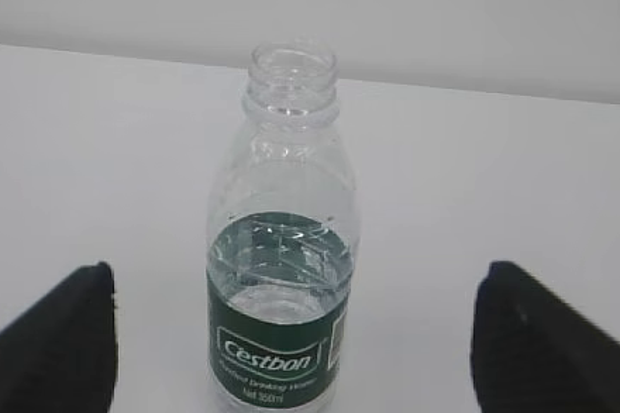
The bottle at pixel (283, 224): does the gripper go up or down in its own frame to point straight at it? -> Down.
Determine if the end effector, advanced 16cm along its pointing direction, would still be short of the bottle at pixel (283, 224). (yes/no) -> No.
